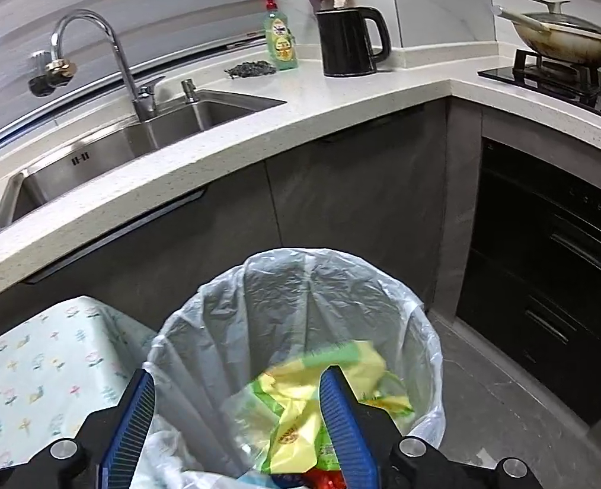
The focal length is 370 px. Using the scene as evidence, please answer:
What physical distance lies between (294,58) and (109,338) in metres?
0.914

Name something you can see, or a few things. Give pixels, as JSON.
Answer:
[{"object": "clear bag", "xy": [294, 302]}, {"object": "dark oven", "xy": [578, 267]}]

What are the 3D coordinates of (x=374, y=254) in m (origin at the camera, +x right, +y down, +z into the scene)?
(0.172, 0.020, 0.839)

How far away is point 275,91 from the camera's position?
2.479ft

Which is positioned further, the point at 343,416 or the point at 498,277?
the point at 498,277

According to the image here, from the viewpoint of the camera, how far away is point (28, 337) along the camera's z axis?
327mm

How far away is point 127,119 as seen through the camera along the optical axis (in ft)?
2.799

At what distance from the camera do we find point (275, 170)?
580mm

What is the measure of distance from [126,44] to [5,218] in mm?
634

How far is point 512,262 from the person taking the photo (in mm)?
832

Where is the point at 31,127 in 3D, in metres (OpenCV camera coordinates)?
(-0.703, -0.347, 0.765)

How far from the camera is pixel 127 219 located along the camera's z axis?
0.450 meters

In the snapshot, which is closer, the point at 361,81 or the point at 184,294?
the point at 184,294

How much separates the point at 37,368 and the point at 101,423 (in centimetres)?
31.1

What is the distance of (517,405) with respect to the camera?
2.918ft

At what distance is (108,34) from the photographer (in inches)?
26.09

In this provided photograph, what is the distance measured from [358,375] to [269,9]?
0.972m

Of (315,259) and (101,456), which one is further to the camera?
(315,259)
